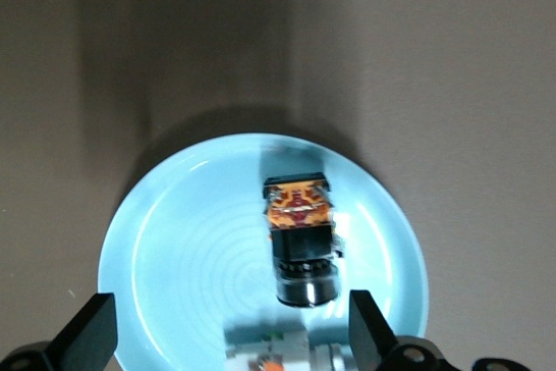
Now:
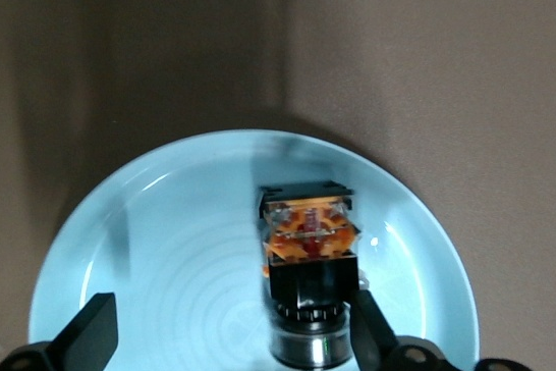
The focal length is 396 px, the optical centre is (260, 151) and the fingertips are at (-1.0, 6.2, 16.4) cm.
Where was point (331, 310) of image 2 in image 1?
[316, 264]
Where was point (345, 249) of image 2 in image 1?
[323, 219]
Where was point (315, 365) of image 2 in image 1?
[308, 302]
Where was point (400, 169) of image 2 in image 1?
[371, 163]
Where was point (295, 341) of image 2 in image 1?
[292, 286]
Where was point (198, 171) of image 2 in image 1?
[219, 164]
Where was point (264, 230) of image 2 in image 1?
[264, 206]
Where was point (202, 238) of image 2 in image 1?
[222, 214]
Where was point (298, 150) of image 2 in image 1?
[292, 149]
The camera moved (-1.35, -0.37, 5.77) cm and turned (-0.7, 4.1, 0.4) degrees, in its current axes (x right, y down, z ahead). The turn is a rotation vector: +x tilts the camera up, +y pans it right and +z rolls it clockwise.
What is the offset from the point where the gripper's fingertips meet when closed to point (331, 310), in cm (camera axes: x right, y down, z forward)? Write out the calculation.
Same point in image 1: (316, 264)
Lens distortion: small
With the camera's turn undone = (316, 264) rotated by (0.7, -4.1, -0.4) degrees = (288, 258)
Parallax in y = 258 - 310 = -52 px
Pixels from centre = 258 - 151 = 107 px
Depth = (focal length * move down - pixels from centre * move ahead) / parallax = (396 * (-0.37) - 107 * 5.77) / (-52) = (-146.52 - 617.39) / (-52) = -763.91 / (-52) = 14.7 cm
Right of the camera = (x - centre x) * depth / focal length = (331 - 260) * 14.7 / 396 = 2.6 cm
Down from the camera = (y - centre y) * depth / focal length = (310 - 151) * 14.7 / 396 = 5.9 cm
Offset = (right, down, depth) - fingertips = (2.6, 5.9, 14.7) - (-1.0, 6.2, 16.4) = (3.6, -0.3, -1.7) cm
Would closing now pinch that exact spot? maybe
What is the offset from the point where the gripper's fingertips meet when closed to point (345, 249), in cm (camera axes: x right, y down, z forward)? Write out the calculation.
Same point in image 1: (323, 219)
Lens distortion: small
With the camera's turn undone = (323, 219) rotated by (0.7, -4.1, -0.4) degrees = (295, 213)
Parallax in x = 295 - 345 = -50 px
Pixels from centre = 295 - 260 = 35 px
Depth = (focal length * move right - pixels from centre * move ahead) / parallax = (396 * (-1.35) - 35 * 5.77) / (-50) = (-534.6 - 201.95) / (-50) = -736.55 / (-50) = 14.7 cm
Right of the camera = (x - centre x) * depth / focal length = (345 - 260) * 14.7 / 396 = 3.2 cm
Down from the camera = (y - centre y) * depth / focal length = (249 - 151) * 14.7 / 396 = 3.6 cm
Offset = (right, down, depth) - fingertips = (3.2, 3.6, 14.7) - (-1.0, 6.2, 16.4) = (4.2, -2.6, -1.7) cm
Would closing now pinch that exact spot? no
